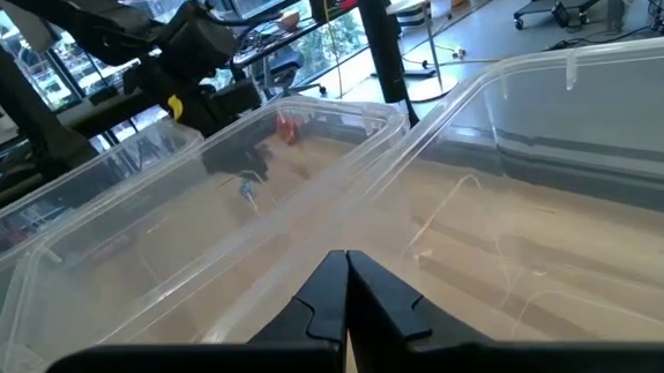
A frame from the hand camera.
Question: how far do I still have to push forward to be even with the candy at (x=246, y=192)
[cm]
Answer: That'd be 25.7 cm.

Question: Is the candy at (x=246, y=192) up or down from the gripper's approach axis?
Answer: Shift down.

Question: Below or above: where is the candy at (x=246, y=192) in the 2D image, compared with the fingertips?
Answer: The candy at (x=246, y=192) appears above the fingertips in the 2D image.

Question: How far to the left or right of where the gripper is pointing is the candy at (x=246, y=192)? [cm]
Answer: Roughly 7.9 cm left for the candy at (x=246, y=192).

